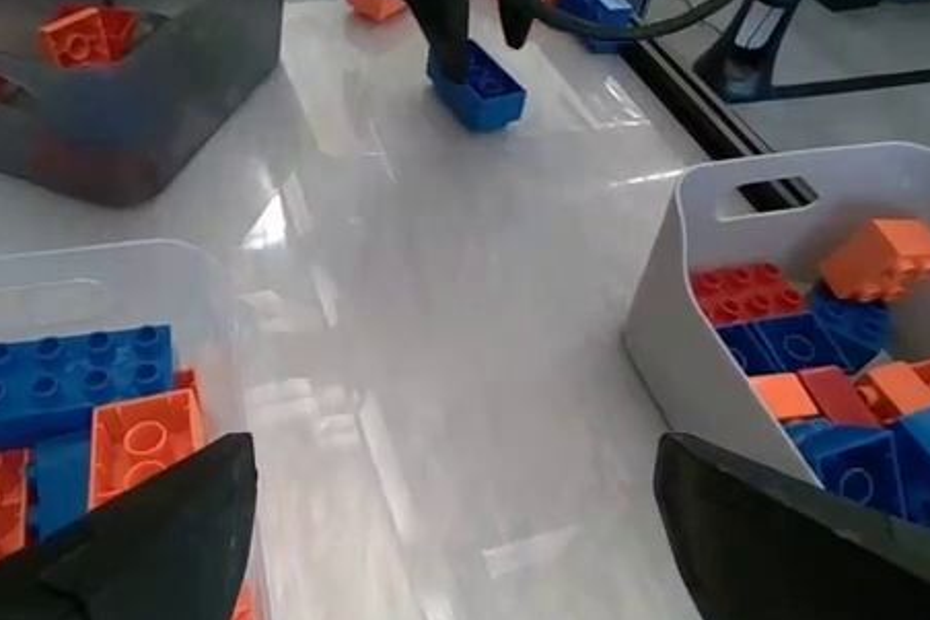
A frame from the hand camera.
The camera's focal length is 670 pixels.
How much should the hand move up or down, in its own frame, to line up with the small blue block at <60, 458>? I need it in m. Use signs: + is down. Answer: 0.050
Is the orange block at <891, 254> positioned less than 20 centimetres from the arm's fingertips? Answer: no
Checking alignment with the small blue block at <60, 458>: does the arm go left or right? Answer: left
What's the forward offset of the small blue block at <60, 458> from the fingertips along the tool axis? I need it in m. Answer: 0.094
